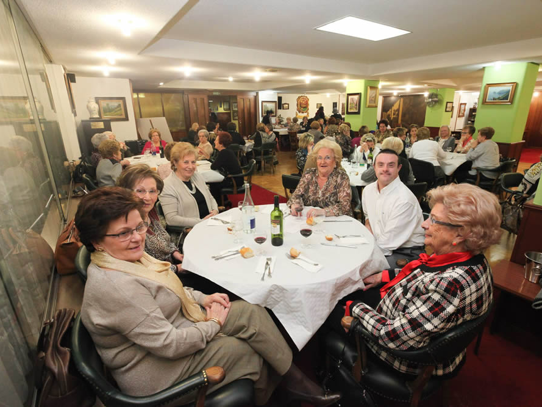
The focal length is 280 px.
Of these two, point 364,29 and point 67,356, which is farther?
point 364,29

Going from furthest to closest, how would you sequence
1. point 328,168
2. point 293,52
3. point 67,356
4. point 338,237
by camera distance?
point 293,52 → point 328,168 → point 338,237 → point 67,356

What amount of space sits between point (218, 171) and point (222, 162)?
170 mm

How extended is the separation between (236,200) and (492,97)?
6.46 meters

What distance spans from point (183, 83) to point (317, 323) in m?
11.6

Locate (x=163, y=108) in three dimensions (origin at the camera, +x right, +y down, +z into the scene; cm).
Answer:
(-487, -429, 1289)

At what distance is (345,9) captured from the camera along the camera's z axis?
3.44m

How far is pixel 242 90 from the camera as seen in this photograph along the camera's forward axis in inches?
529

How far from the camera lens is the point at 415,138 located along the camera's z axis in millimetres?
6511

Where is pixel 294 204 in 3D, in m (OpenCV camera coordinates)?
(0.20, 0.01, 2.35)

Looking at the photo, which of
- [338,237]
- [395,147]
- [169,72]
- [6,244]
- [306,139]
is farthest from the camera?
[169,72]

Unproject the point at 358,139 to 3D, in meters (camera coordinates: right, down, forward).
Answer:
(2.13, -1.55, 6.66)

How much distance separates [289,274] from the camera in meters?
1.56

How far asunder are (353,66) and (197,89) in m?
7.37

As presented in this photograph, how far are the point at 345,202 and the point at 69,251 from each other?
87.7 inches

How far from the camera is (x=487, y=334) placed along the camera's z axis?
216 cm

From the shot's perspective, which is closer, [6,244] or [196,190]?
[6,244]

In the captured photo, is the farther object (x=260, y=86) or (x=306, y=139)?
(x=260, y=86)

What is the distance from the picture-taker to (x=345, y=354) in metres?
1.40

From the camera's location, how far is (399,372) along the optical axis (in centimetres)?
127

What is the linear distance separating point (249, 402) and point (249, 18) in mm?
4258

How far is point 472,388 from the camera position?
5.67ft

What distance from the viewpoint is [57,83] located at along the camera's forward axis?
19.3ft
